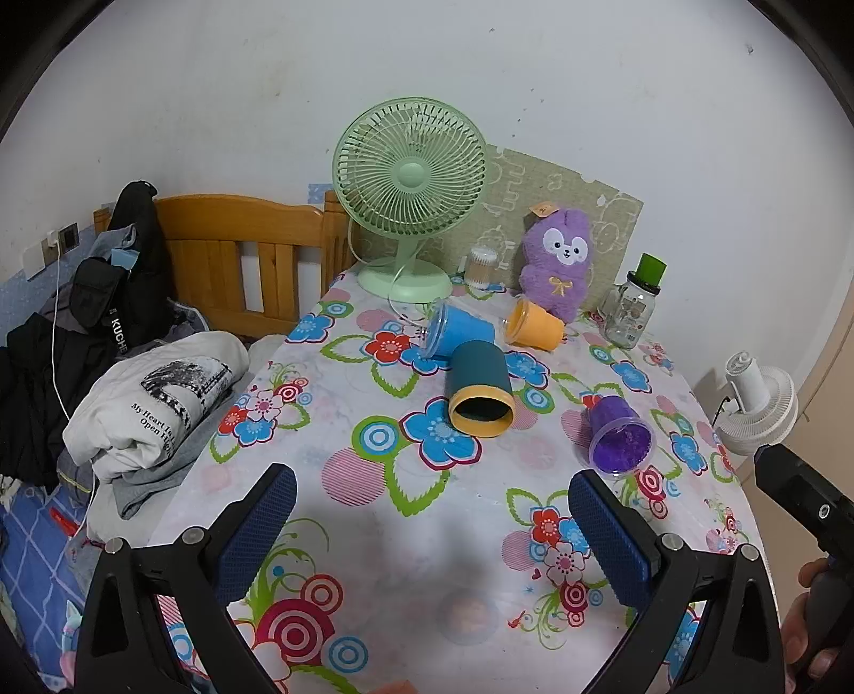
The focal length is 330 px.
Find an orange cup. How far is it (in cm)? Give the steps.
Position in the image: (529, 326)
Opposite edges: (523, 345), (545, 310)
Apparent size = √((545 - 523)² + (345 - 310)²) = 41 px
Physical size ≈ 6.2 cm
Distance = focal length × physical size / apparent size = 330 × 6.2 / 41 = 49.9 cm
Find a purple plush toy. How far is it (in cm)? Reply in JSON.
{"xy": [555, 244], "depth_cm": 53.8}
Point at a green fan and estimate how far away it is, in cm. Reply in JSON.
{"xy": [410, 162], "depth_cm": 36.3}
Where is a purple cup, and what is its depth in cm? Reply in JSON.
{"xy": [624, 439], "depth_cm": 34.3}
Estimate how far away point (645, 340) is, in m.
0.63
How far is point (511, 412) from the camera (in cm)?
32.7
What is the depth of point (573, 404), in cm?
40.2
